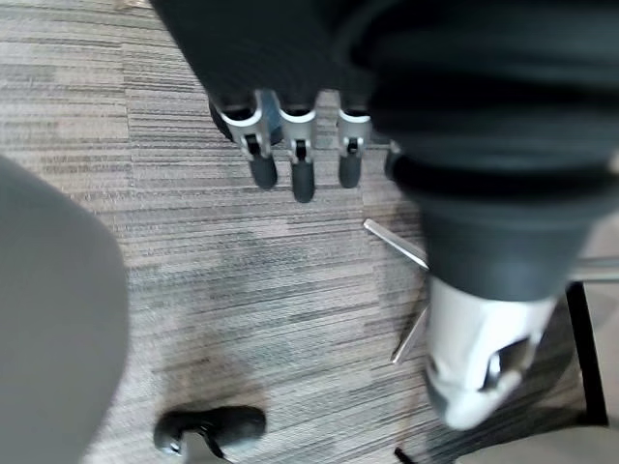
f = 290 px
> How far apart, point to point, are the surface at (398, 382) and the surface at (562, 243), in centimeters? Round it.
About 66 centimeters.
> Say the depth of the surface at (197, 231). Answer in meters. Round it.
About 0.55 meters.
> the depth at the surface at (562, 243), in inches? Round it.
About 4 inches.
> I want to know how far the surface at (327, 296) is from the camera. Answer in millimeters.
About 632 millimeters.
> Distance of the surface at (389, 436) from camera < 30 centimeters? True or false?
False.
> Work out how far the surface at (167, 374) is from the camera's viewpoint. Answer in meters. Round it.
About 0.50 meters.
